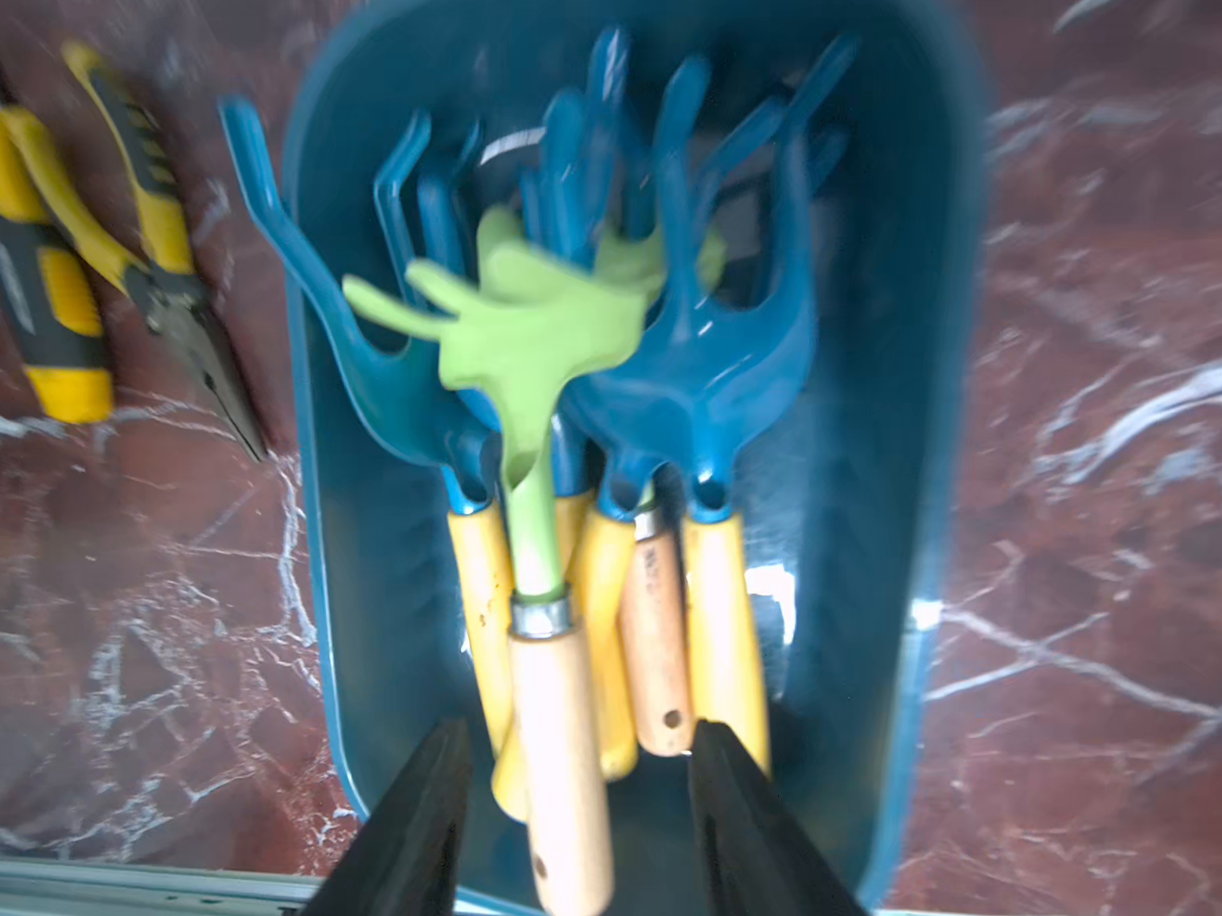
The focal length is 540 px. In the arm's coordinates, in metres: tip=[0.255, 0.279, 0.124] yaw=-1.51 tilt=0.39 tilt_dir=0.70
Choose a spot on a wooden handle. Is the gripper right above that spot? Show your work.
Wooden handle: pixel (554, 720)
Going straight down, the gripper lands at: (642, 567)
Error right in the image ≈ -0.018 m
Error up in the image ≈ -0.027 m
Image right, in the arm's axes = (cos(yaw), sin(yaw)) = (cos(-1.51), sin(-1.51)) = (0.061, -0.998)
Image up, in the arm's axes = (-sin(yaw), cos(yaw)) = (0.998, 0.061)
Move = error right × image right + error up × image up = -0.018 × (0.061, -0.998) + (-0.027) × (0.998, 0.061) = (-0.028, 0.016) m
Target = tip + move = (0.255, 0.279) + (-0.028, 0.016) = (0.227, 0.295) m
Distance to move = √((-0.028)² + 0.016²) = 0.032 m
Lined up (within 0.02 m)? 0.032 ≥ 0.02, so no
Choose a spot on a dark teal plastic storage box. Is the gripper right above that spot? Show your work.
Dark teal plastic storage box: pixel (469, 40)
Going straight down, the gripper lands at: (642, 567)
Error right in the image ≈ -0.044 m
Error up in the image ≈ 0.137 m
Image right, in the arm's axes = (cos(yaw), sin(yaw)) = (cos(-1.51), sin(-1.51)) = (0.061, -0.998)
Image up, in the arm's axes = (-sin(yaw), cos(yaw)) = (0.998, 0.061)
Move = error right × image right + error up × image up = -0.044 × (0.061, -0.998) + 0.137 × (0.998, 0.061) = (0.134, 0.052) m
Target = tip + move = (0.255, 0.279) + (0.134, 0.052) = (0.389, 0.331) m
Distance to move = √(0.134² + 0.052²) = 0.144 m
Lined up (within 0.02 m)? 0.144 ≥ 0.02, so no
